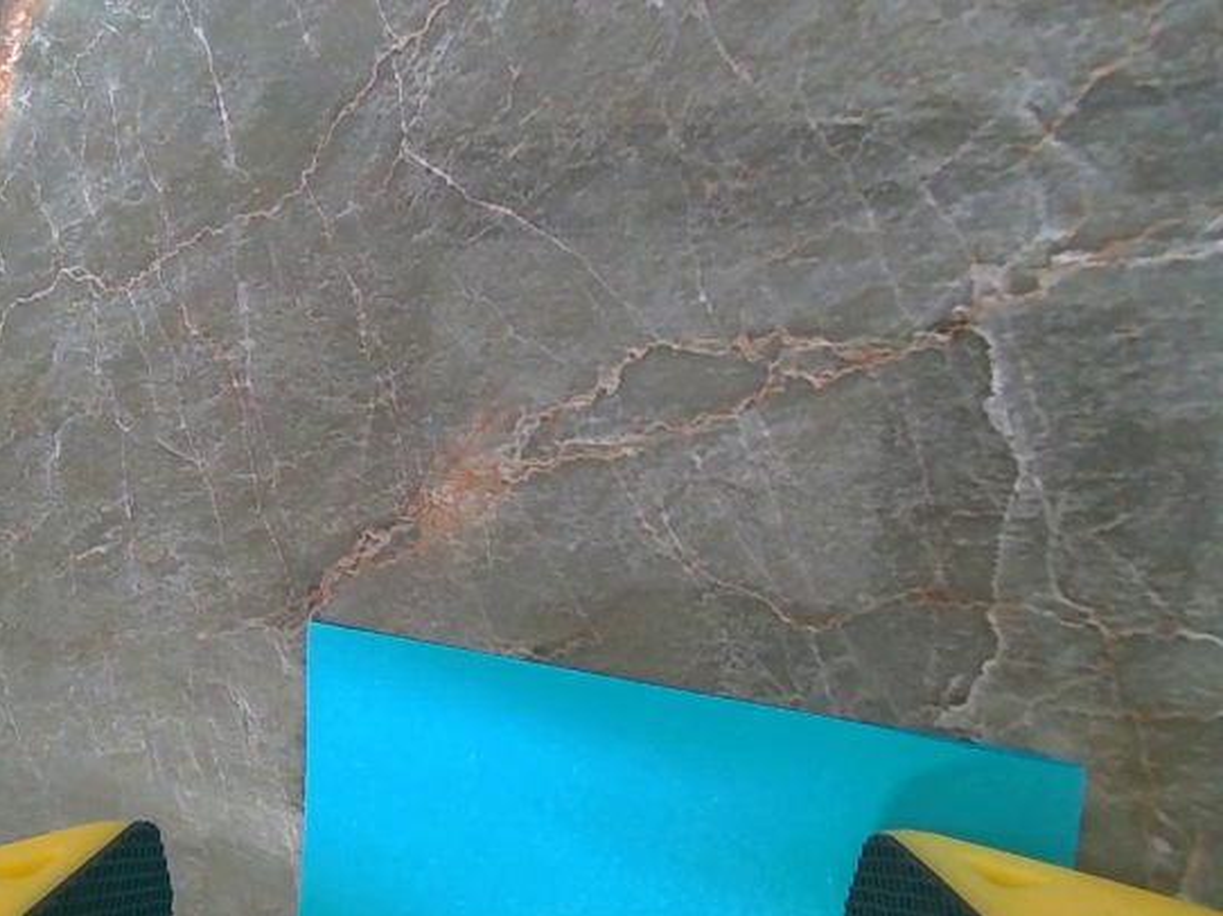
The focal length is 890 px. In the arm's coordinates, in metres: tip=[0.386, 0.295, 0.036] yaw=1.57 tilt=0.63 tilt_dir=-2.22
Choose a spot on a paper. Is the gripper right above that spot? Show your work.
Paper: pixel (574, 878)
Spot straight below the gripper: (585, 808)
Error right in the image ≈ -0.002 m
Error up in the image ≈ -0.009 m
Image right, in the arm's axes = (cos(yaw), sin(yaw)) = (cos(1.57), sin(1.57)) = (0.001, 1.000)
Image up, in the arm's axes = (-sin(yaw), cos(yaw)) = (-1.000, 0.001)
Move = error right × image right + error up × image up = -0.002 × (0.001, 1.000) + (-0.009) × (-1.000, 0.001) = (0.009, -0.002) m
New position = tip + move = (0.386, 0.295) + (0.009, -0.002) = (0.395, 0.293) m
Length of the move = √(0.009² + (-0.002)²) = 0.009 m
Lined up (within 0.02 m)? 0.009 < 0.02, so yes
